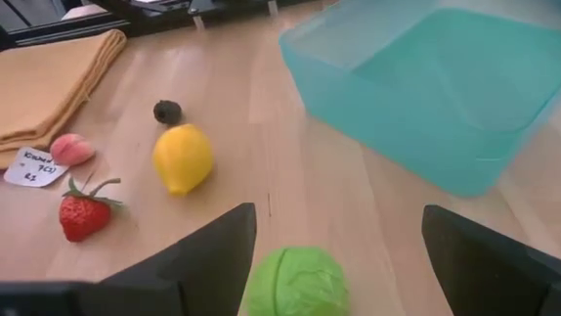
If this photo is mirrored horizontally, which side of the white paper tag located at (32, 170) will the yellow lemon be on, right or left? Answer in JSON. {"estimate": "left"}
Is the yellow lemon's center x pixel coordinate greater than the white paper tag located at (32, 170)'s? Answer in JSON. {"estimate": "yes"}
